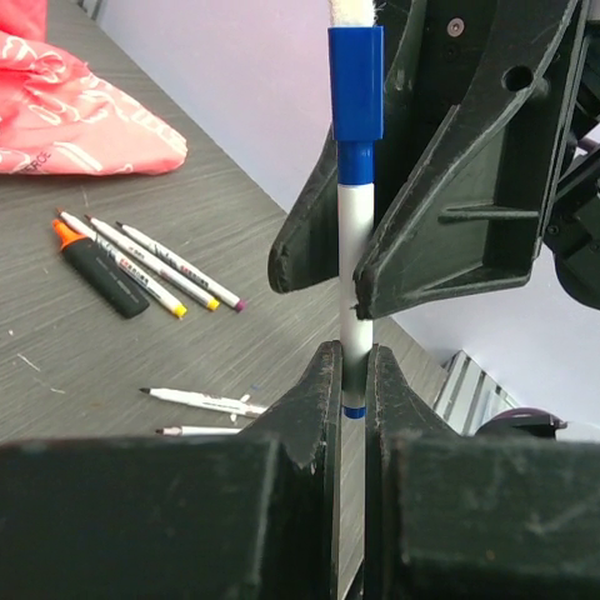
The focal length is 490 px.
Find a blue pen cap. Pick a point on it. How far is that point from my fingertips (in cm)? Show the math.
Where the fingertips would meet: pixel (350, 358), depth ≈ 14.9 cm
Blue pen cap: pixel (355, 46), depth ≈ 10.2 cm
Ahead = object depth - fingertip depth = 10.2 - 14.9 = -4.7 cm
Right of the fingertips ≈ 0.2 cm
Down from the fingertips ≈ -7.0 cm
Distance = √(ahead² + right² + down²) = √((-4.7)² + 0.2² + (-7.0)²) = 8.4 cm
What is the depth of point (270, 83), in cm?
63.3
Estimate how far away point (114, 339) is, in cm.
36.5
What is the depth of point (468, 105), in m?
0.134
